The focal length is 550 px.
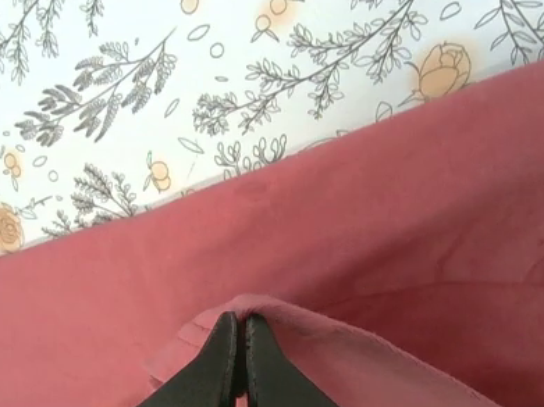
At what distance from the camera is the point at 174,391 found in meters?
0.088

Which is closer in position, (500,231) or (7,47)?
(500,231)

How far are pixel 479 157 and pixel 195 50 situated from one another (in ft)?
0.399

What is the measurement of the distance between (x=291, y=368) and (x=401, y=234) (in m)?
0.108

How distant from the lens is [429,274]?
0.201 m

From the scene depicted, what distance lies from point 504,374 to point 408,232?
62 mm

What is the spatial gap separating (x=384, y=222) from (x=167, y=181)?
0.341 feet

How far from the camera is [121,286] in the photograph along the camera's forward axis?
0.891 ft

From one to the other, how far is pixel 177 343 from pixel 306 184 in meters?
0.101

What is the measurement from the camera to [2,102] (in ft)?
0.945

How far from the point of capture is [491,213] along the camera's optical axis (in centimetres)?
18.5

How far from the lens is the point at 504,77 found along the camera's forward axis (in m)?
0.179

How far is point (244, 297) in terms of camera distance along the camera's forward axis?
0.727 ft

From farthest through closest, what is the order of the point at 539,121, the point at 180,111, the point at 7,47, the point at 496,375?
the point at 7,47 → the point at 180,111 → the point at 496,375 → the point at 539,121

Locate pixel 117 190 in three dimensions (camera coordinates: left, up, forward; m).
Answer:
(0.076, 0.006, 0.266)

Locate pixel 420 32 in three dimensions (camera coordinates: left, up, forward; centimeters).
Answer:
(-5.1, 5.8, 19.4)

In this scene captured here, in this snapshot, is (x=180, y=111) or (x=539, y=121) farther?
(x=180, y=111)

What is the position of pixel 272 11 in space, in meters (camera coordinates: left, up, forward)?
(0.000, 0.073, 0.216)

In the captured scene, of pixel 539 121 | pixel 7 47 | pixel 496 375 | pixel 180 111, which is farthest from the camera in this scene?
pixel 7 47

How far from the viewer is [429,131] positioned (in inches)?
7.49

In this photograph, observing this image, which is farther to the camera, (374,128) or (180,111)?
(180,111)

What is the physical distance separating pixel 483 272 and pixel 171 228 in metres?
0.134

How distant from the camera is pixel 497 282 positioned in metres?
0.192
